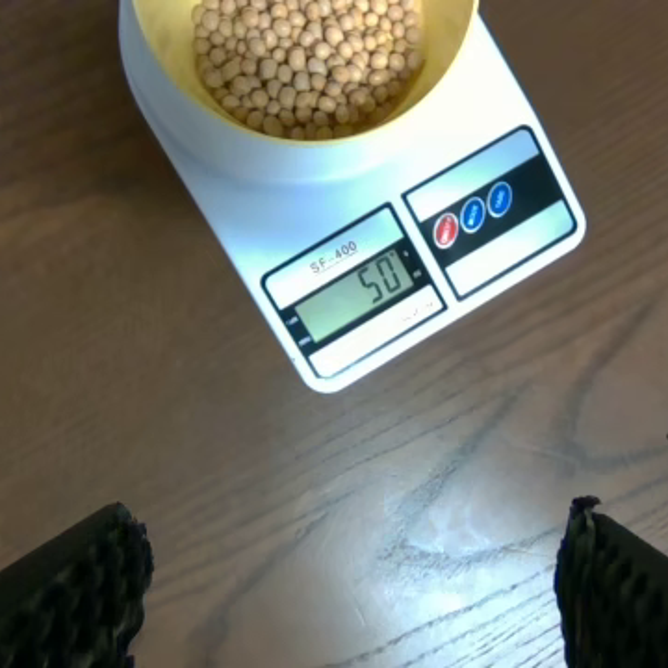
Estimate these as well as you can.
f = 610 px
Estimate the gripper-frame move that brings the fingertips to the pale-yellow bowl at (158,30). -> Left: 6.9 centimetres, then up: 7.6 centimetres, then forward: 16.2 centimetres
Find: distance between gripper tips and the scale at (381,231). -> Approximately 19.1 centimetres
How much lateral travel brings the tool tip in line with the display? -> Right: 0.9 centimetres
